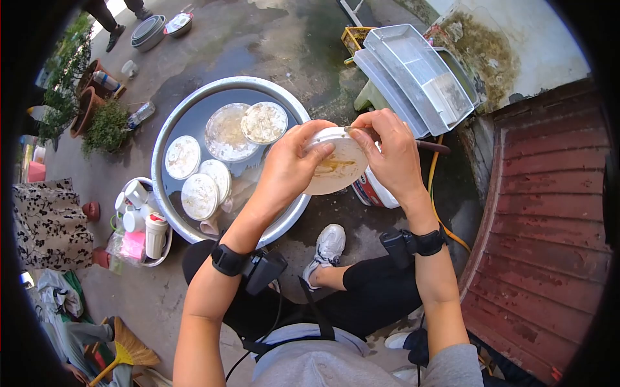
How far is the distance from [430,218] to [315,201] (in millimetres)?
495

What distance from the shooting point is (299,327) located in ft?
1.27

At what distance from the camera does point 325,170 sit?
314mm

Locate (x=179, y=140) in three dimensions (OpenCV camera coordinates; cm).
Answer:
(-44.6, -19.4, 52.2)

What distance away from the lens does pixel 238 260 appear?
22.1cm

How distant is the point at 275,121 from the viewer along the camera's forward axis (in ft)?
1.89

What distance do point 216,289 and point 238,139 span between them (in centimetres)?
47.9

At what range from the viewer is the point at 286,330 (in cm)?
38.0

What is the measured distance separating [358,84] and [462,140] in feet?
1.93

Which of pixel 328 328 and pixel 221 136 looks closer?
pixel 328 328

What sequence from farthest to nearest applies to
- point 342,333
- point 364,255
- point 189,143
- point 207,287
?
1. point 364,255
2. point 189,143
3. point 342,333
4. point 207,287

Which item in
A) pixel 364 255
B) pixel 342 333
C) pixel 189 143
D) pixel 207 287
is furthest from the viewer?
pixel 364 255

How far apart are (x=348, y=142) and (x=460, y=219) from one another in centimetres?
87.9

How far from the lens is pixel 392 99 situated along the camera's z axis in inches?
16.61

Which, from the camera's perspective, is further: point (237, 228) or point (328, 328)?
point (328, 328)

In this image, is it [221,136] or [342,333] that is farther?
[221,136]

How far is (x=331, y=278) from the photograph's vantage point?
0.52 m

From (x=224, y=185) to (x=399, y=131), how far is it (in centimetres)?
50.4

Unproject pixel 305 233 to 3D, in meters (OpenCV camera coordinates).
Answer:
(-0.036, 0.123, 0.709)

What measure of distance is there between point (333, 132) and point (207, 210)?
1.575 ft

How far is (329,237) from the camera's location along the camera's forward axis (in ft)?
2.18

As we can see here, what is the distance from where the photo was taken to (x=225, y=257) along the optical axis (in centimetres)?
21.2

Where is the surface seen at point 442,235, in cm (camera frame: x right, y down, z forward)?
(17.9, 5.0, 23.7)
